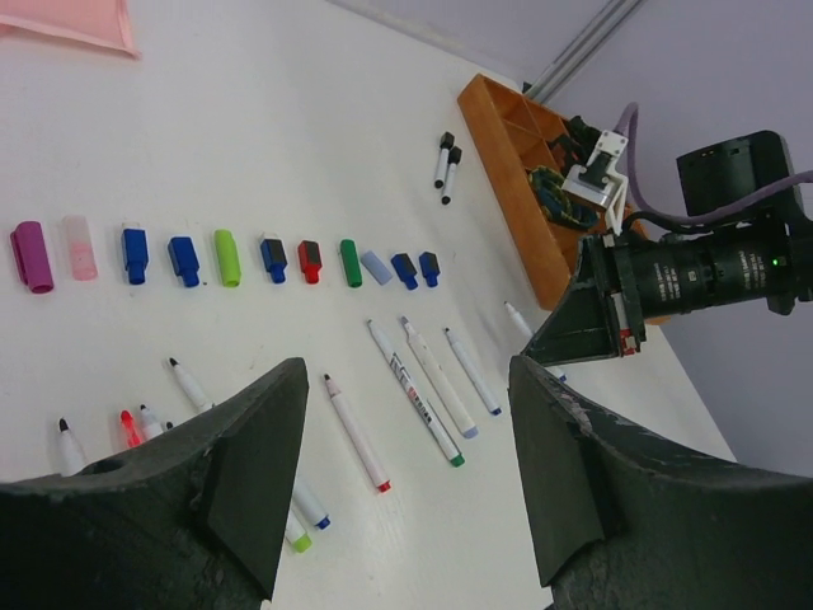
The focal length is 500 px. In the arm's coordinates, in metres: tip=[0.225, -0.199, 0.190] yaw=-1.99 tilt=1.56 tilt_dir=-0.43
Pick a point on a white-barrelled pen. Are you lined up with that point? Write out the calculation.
White-barrelled pen: pixel (430, 365)
Going straight down, the gripper lands at: (221, 514)
Offset right in the image ≈ 0.133 m
Offset up in the image ≈ 0.133 m
Image right, in the arm's axes = (cos(yaw), sin(yaw)) = (cos(-1.99), sin(-1.99)) = (-0.407, -0.913)
Image up, in the arm's axes = (-sin(yaw), cos(yaw)) = (0.913, -0.407)
Move = offset right × image right + offset up × image up = 0.133 × (-0.407, -0.913) + 0.133 × (0.913, -0.407) = (0.067, -0.176) m
New position = tip + move = (0.225, -0.199) + (0.067, -0.176) = (0.292, -0.375) m
Length of the move = √(0.067² + (-0.176)²) = 0.188 m
Lined up (within 0.02 m)? 0.188 ≥ 0.02, so no
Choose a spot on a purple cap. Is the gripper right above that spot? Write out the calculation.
Purple cap: pixel (27, 238)
Going straight down, the gripper lands at: (221, 514)
Offset right in the image ≈ -0.141 m
Offset up in the image ≈ 0.121 m
Image right, in the arm's axes = (cos(yaw), sin(yaw)) = (cos(-1.99), sin(-1.99)) = (-0.407, -0.913)
Image up, in the arm's axes = (-sin(yaw), cos(yaw)) = (0.913, -0.407)
Move = offset right × image right + offset up × image up = -0.141 × (-0.407, -0.913) + 0.121 × (0.913, -0.407) = (0.168, 0.079) m
New position = tip + move = (0.225, -0.199) + (0.168, 0.079) = (0.393, -0.120) m
Length of the move = √(0.168² + 0.079²) = 0.186 m
Lined up (within 0.02 m)? 0.186 ≥ 0.02, so no
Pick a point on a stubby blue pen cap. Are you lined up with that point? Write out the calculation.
Stubby blue pen cap: pixel (182, 248)
Going straight down, the gripper lands at: (221, 514)
Offset right in the image ≈ -0.066 m
Offset up in the image ≈ 0.152 m
Image right, in the arm's axes = (cos(yaw), sin(yaw)) = (cos(-1.99), sin(-1.99)) = (-0.407, -0.913)
Image up, in the arm's axes = (-sin(yaw), cos(yaw)) = (0.913, -0.407)
Move = offset right × image right + offset up × image up = -0.066 × (-0.407, -0.913) + 0.152 × (0.913, -0.407) = (0.166, -0.002) m
New position = tip + move = (0.225, -0.199) + (0.166, -0.002) = (0.391, -0.201) m
Length of the move = √(0.166² + (-0.002)²) = 0.166 m
Lined up (within 0.02 m)? 0.166 ≥ 0.02, so no
